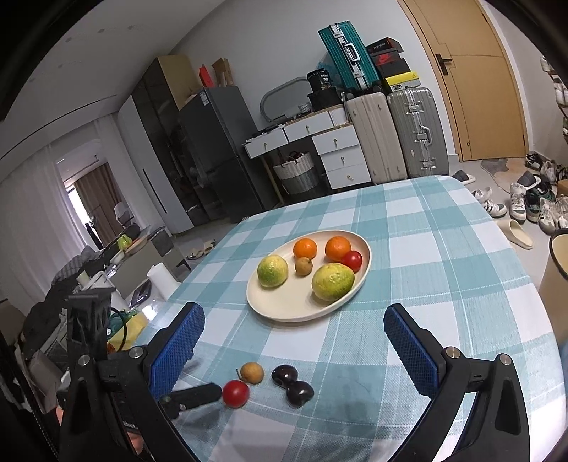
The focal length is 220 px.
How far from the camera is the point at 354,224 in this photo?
1.427ft

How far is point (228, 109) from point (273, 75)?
2.261ft

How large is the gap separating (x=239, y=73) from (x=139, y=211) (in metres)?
2.702

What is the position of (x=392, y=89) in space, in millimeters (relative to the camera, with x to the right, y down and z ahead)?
(831, -1331, 1369)

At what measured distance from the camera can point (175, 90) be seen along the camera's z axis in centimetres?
195.7

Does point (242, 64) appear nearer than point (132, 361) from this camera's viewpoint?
No

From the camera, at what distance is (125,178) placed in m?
2.776

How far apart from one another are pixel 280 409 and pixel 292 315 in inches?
5.16

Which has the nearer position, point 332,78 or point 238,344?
point 238,344

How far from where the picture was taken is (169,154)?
2.599m

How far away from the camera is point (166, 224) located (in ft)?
11.057

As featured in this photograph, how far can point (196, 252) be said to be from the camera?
7.175 feet

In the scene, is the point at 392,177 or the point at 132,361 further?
the point at 392,177

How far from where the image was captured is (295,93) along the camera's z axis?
6.644ft

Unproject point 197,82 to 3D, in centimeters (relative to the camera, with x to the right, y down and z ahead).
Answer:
(-133.9, -225.4, 217.0)

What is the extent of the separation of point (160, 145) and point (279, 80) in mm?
1956

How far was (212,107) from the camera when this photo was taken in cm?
186.9

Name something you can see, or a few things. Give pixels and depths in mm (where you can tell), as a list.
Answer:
- cream plate (284, 307): 305 mm
- wooden door (469, 78)
- brown fruit (252, 372): 206 mm
- red tomato-like fruit (235, 393): 182 mm
